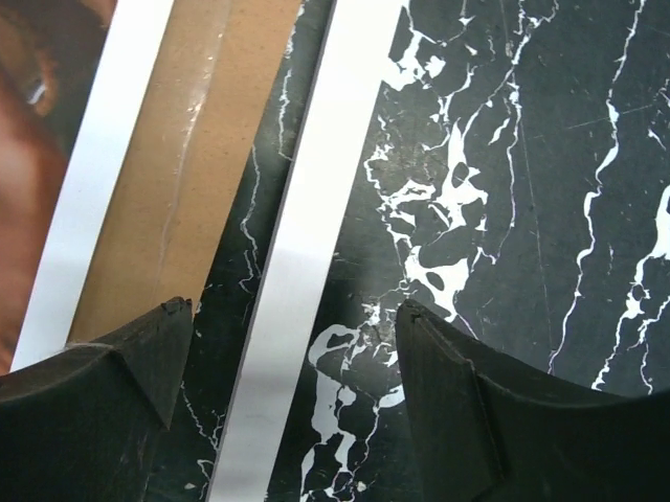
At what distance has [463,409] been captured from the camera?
82 mm

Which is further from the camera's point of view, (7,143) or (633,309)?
(633,309)

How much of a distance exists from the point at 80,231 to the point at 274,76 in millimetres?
86

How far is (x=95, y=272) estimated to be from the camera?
0.154 meters

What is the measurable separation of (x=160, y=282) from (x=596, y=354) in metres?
0.187

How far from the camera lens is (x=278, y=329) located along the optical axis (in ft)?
0.572

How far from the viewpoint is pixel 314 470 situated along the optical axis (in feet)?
0.618

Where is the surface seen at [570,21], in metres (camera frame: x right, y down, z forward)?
(0.090, -0.088, 0.177)

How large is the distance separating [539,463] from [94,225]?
0.484ft

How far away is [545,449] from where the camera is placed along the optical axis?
0.179ft

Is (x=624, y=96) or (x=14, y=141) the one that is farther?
(x=624, y=96)

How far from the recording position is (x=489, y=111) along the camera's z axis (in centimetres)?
17.7

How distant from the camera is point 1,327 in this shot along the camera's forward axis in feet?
0.495

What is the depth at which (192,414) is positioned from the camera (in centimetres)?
17.5

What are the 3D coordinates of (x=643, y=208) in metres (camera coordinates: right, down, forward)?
(0.130, -0.018, 0.197)

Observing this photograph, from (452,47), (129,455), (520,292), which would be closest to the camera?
(129,455)

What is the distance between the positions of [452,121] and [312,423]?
132 millimetres

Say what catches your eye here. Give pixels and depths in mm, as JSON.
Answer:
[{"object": "brown backing board", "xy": [183, 178], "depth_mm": 155}]
